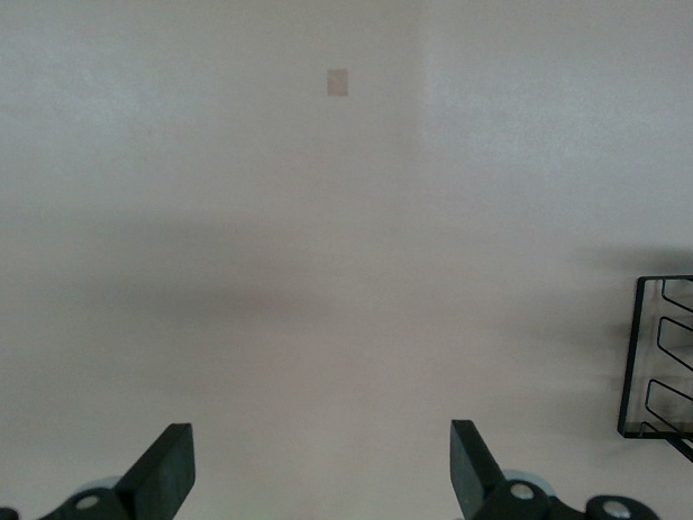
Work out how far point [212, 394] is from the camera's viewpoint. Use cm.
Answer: 59.9 cm
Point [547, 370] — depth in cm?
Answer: 57.6 cm
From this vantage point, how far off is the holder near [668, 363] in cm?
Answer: 56.6 cm
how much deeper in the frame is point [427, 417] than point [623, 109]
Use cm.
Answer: 8.9 cm
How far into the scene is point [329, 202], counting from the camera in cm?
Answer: 54.1 cm
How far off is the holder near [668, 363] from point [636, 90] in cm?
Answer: 35.3 cm
